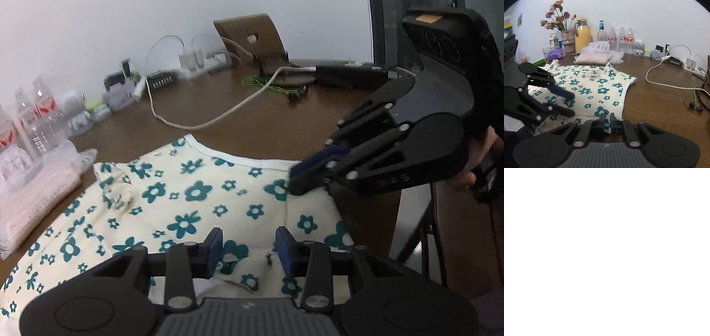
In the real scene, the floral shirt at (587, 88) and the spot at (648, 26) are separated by 0.683 metres, point to point.
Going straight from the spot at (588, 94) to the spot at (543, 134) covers 0.176 metres.
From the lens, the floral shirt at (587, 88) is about 0.249 metres away.
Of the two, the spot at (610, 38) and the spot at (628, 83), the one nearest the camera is the spot at (628, 83).
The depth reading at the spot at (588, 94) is 0.228 metres.
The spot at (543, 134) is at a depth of 0.054 metres.
